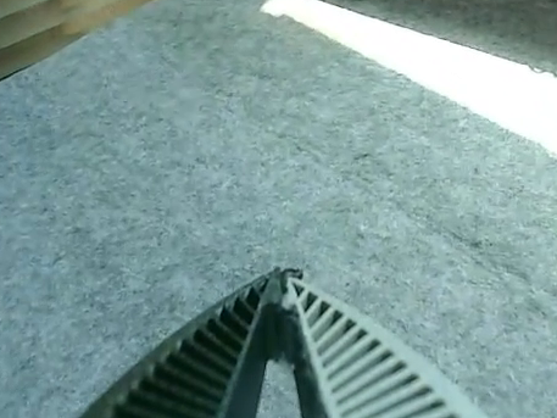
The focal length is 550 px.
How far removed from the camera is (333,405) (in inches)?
3.64

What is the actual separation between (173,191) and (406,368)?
0.816ft

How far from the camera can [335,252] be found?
0.285 metres

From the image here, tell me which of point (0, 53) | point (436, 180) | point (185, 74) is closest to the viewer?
point (436, 180)

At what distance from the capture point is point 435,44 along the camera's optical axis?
0.398 meters

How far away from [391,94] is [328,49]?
71 mm

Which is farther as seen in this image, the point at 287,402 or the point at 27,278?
the point at 27,278

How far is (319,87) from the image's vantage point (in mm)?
378

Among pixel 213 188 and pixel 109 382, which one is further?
pixel 213 188

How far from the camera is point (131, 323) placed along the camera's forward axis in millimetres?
272

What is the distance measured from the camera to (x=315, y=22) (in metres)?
0.433

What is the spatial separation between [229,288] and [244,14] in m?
0.265

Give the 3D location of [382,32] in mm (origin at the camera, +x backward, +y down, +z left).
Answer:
(-415, -136, -79)

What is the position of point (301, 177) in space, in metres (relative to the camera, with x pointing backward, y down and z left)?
(-0.324, -0.019, -0.014)

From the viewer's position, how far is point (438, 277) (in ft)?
0.882

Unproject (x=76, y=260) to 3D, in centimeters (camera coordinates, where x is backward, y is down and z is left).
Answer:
(-30.1, 2.7, 10.7)

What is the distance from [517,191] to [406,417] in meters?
0.243

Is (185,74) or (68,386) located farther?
(185,74)

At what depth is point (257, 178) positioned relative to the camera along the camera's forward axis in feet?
1.074

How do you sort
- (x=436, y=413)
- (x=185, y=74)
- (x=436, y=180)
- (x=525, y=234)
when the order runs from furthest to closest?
(x=185, y=74), (x=436, y=180), (x=525, y=234), (x=436, y=413)

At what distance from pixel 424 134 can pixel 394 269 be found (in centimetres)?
10.4

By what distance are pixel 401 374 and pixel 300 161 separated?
244 mm

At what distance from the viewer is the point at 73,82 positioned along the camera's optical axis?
41.0 centimetres
